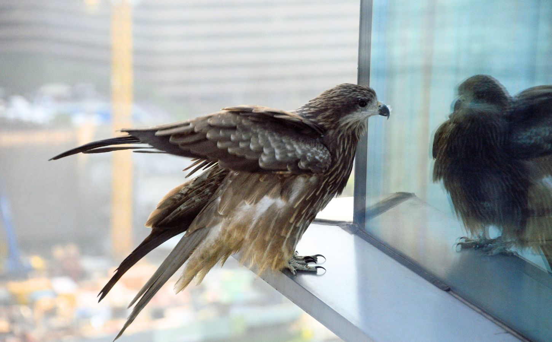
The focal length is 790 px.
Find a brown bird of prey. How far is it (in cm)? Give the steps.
Pixel: (248, 182)
Edge pixels: (102, 290), (381, 103)
Span in the image = sqrt((381 - 102)^2 + (290 - 103)^2) = 336 px
True span: about 50.0 cm
Distance from the camera = focal length * true span / span in the image = 790 * 50.0 / 336 = 117.6 cm
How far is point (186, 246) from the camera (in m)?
1.200
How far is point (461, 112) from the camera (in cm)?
112.6
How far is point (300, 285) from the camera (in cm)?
119.1
